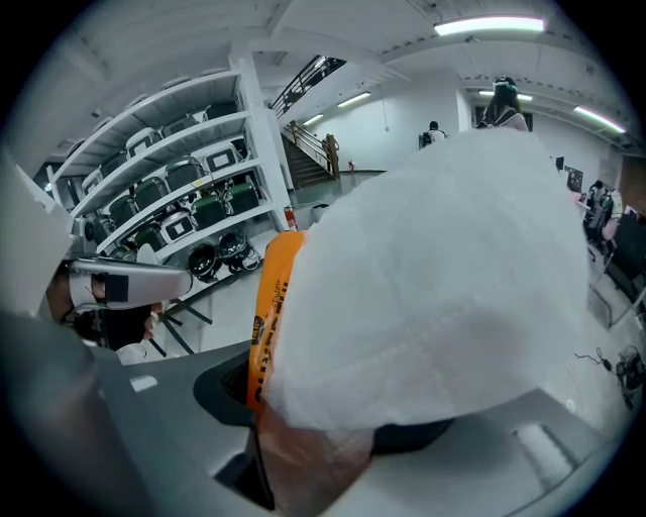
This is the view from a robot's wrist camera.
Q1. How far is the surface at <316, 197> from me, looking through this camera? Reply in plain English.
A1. Around 3.0 metres.

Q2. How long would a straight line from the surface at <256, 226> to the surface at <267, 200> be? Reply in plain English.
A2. My estimate is 0.5 metres.

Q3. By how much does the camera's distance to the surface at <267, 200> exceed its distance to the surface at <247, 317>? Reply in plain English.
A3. 0.5 metres, approximately.

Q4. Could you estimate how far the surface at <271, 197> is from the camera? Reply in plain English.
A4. I'd say 1.6 metres.

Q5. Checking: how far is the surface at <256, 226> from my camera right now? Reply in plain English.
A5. The camera is 1.9 metres from the surface at <256, 226>.

